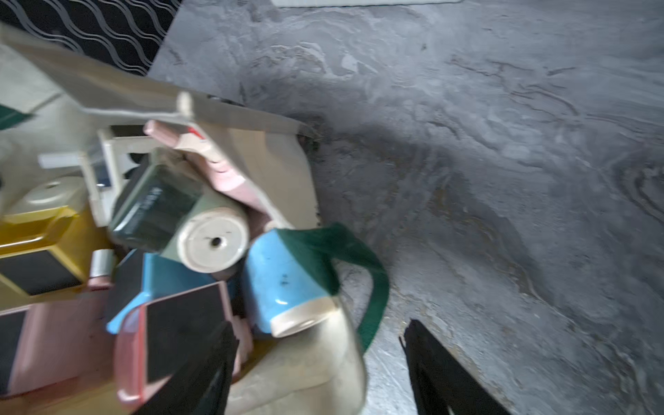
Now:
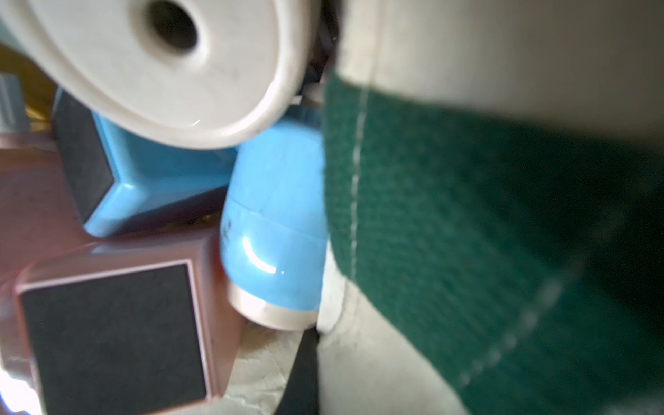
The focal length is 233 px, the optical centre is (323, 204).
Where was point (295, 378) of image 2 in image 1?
on the gripper
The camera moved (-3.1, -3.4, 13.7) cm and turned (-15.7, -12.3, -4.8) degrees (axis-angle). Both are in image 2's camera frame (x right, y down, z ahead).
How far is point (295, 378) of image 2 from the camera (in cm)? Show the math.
Match in image 1: it moves with the camera, so can't triangulate
Depth by eye ≈ 6.5 cm
